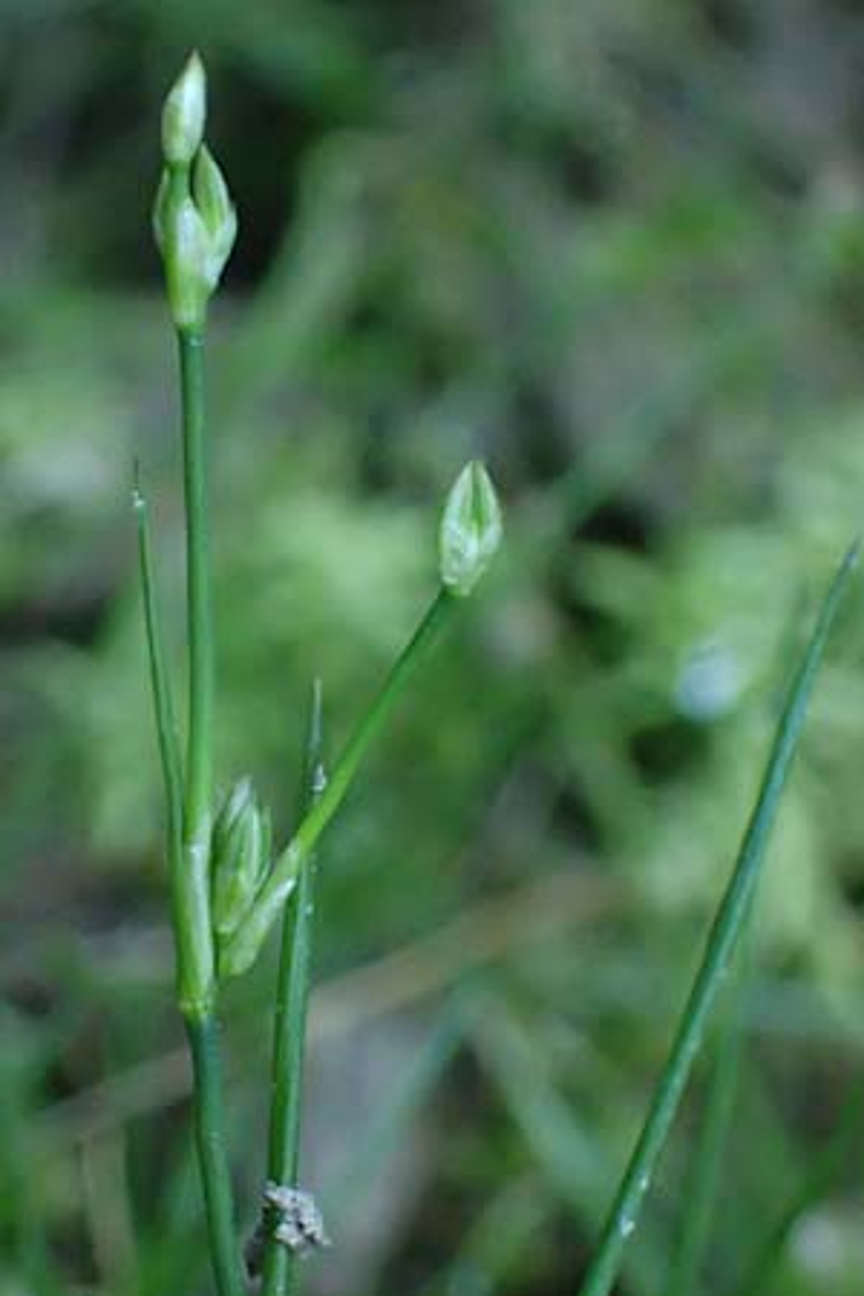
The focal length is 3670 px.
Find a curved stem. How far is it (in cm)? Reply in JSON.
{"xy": [332, 790], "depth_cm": 13.7}
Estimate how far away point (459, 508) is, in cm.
13.8
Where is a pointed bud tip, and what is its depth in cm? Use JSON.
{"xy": [468, 531], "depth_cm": 13.8}
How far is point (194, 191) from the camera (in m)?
0.137
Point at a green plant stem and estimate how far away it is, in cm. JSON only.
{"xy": [197, 649], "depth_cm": 13.6}
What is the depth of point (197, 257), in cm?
13.6
